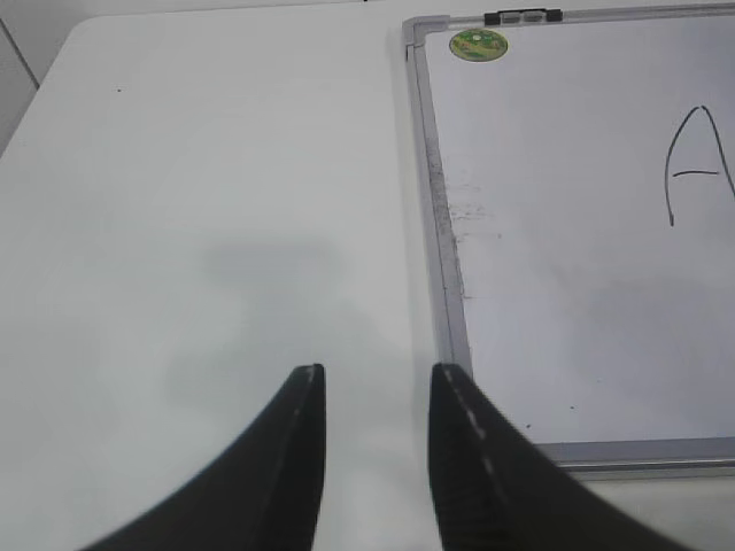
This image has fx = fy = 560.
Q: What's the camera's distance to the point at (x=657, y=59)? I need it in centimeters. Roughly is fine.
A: Maybe 51 centimeters.
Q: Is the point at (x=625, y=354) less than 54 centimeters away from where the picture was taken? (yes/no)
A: Yes
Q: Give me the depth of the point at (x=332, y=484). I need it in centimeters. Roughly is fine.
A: Roughly 30 centimeters from the viewpoint.
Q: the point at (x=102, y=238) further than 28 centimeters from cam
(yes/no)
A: Yes
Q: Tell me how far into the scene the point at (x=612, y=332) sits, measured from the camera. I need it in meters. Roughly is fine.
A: Maybe 0.35 meters.
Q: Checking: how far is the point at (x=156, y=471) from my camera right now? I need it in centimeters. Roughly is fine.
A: The depth is 31 centimeters.
